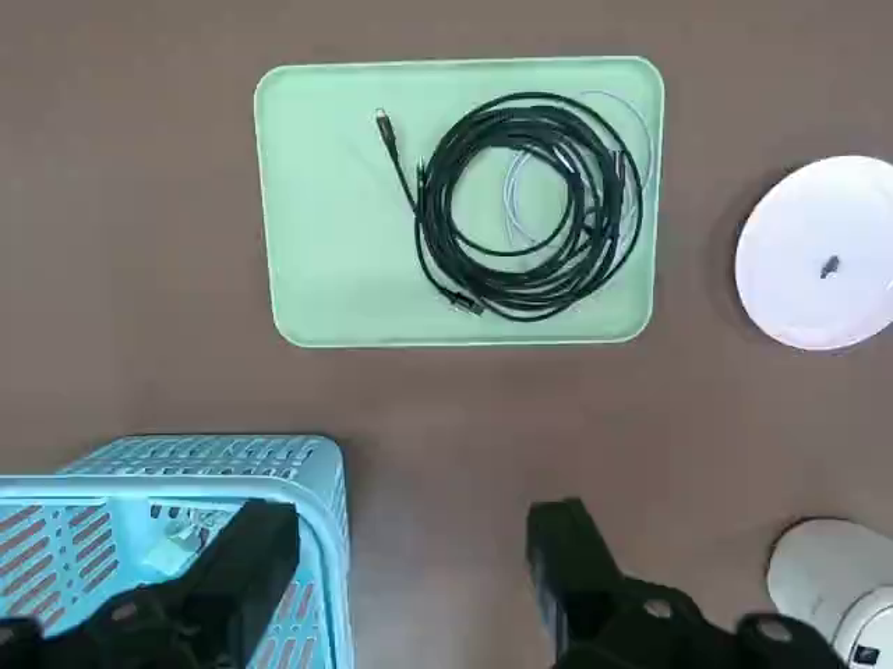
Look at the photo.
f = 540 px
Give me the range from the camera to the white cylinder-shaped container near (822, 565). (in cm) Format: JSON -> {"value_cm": 53.0}
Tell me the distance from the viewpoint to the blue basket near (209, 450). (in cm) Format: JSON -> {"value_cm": 52.4}
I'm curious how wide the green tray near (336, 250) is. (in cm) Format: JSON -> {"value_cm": 27.0}
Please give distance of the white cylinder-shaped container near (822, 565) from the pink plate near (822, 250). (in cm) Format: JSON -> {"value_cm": 31.2}
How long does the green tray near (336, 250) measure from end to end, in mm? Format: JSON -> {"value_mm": 383}
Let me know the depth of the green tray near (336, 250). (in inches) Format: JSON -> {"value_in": 21.0}
